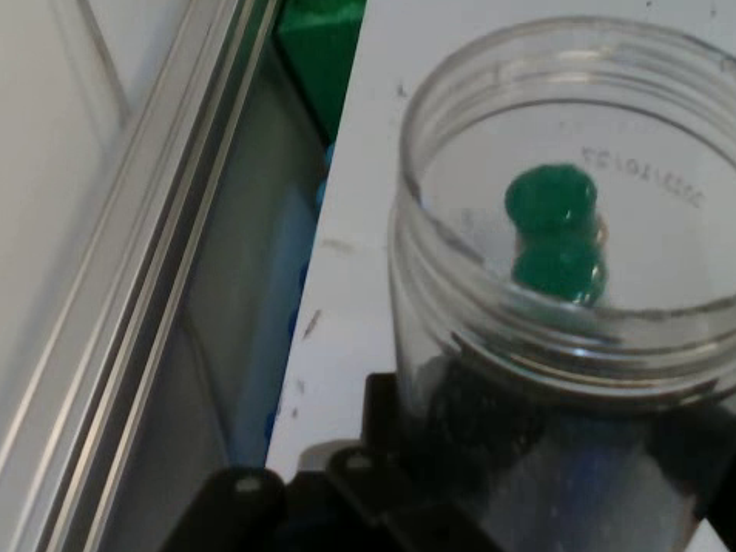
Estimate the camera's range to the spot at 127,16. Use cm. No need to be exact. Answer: 74 centimeters
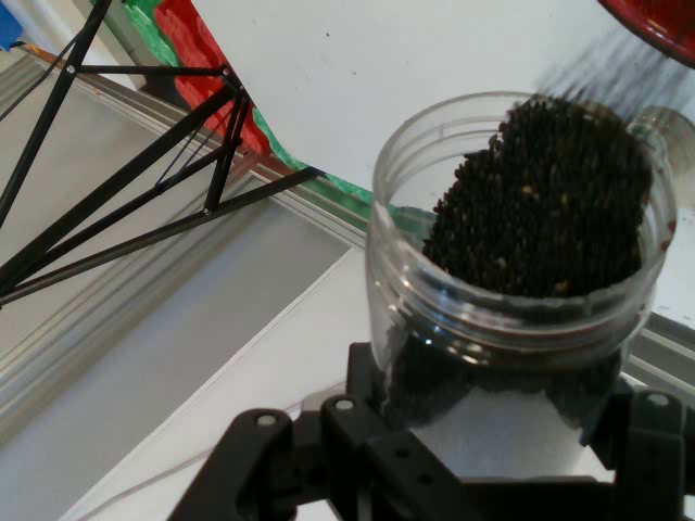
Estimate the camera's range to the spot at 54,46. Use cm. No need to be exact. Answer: 182 centimeters
